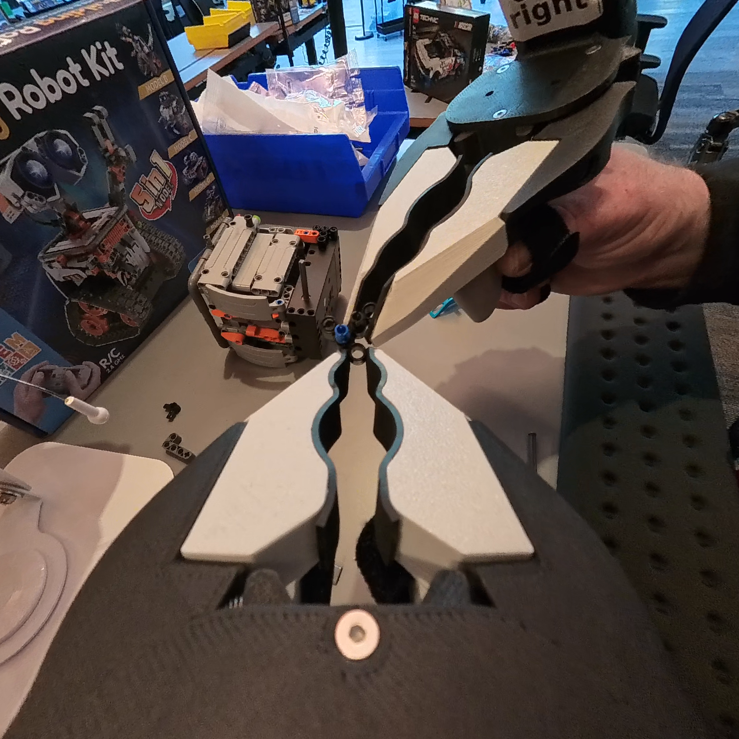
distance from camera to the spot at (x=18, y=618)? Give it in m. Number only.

0.216

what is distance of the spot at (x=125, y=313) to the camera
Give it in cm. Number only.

35.3

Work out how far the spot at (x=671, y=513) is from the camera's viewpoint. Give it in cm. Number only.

21.4

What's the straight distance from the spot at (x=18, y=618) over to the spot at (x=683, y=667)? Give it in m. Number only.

0.390

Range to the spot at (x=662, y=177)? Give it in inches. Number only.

7.2

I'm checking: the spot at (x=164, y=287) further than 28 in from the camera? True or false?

false

